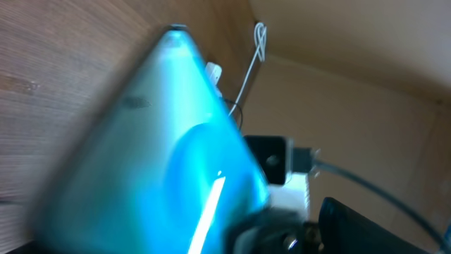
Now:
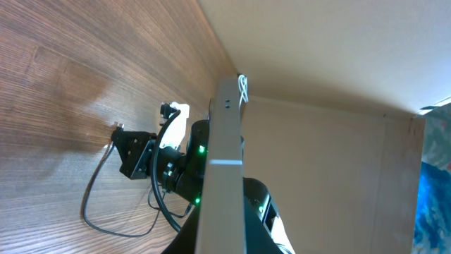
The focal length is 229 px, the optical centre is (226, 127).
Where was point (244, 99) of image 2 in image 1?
[259, 57]
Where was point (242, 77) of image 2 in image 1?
[261, 26]
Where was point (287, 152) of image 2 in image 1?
[301, 129]
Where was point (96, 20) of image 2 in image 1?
out of view
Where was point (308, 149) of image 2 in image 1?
[327, 130]
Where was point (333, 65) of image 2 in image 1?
[394, 17]
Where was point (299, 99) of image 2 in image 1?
[328, 66]
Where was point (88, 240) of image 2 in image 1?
out of view
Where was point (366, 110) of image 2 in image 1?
[414, 91]
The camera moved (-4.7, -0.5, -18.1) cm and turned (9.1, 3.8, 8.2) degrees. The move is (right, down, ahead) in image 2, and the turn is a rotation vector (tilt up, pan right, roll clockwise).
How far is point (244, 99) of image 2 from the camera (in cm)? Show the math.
Same point in image 1: (259, 57)
Lens distortion: small
With the camera's turn undone = (259, 57) rotated by (-9.1, -3.8, -8.2) degrees = (235, 93)
Disparity in x = 235 - 244 = -9 px, too small to triangulate
Depth by eye ≈ 111.0 cm
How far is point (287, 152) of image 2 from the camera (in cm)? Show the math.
Same point in image 1: (301, 129)
Lens distortion: small
With the camera's turn undone = (301, 129) rotated by (-9.1, -3.8, -8.2) degrees = (287, 156)
Disparity in y = 156 - 152 = 4 px, too small to triangulate
Depth by eye ≈ 108.7 cm
